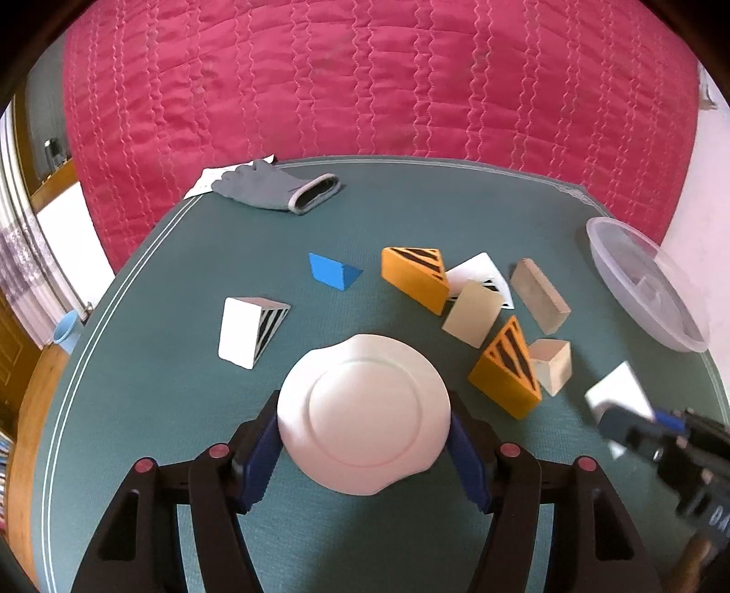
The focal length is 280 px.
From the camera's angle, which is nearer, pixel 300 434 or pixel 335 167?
pixel 300 434

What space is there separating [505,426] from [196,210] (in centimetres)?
42.6

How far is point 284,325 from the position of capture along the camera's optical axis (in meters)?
0.187

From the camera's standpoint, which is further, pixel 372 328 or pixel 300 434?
pixel 372 328

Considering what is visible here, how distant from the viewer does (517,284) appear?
0.673 feet

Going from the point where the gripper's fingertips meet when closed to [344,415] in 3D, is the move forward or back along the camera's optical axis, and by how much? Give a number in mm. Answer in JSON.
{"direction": "back", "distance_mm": 33}

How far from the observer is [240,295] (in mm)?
208

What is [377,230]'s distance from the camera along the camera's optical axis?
0.863ft

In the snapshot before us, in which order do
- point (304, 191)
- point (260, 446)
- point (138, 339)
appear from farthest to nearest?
point (304, 191)
point (138, 339)
point (260, 446)

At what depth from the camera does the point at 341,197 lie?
1.030 ft

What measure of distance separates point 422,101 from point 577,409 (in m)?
0.479

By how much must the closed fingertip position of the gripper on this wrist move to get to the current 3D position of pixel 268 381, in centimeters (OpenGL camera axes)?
(-5.9, -0.2, -2.9)

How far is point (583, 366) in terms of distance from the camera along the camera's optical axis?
0.160m

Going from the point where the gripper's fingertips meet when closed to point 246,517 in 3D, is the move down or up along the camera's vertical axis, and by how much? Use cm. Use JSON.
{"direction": "down", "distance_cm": 6.5}

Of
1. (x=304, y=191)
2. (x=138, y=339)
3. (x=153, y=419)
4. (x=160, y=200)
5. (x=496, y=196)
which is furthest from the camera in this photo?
(x=160, y=200)

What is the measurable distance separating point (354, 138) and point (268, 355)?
40.9 centimetres

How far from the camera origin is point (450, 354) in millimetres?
171

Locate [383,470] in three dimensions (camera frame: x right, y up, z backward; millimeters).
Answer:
(6, -52, -87)

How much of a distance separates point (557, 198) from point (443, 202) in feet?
0.798

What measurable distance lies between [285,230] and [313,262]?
93 millimetres

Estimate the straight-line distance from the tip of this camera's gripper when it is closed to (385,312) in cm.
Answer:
7.7

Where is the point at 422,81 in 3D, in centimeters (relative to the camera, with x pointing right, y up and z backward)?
(9.2, 39.2, -33.2)

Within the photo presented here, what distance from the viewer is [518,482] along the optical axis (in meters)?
0.059

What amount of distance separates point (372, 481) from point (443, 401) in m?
0.040

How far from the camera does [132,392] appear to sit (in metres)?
0.147

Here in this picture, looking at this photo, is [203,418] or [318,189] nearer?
[203,418]

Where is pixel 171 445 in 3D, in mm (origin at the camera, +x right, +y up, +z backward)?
(-117, -76, -127)
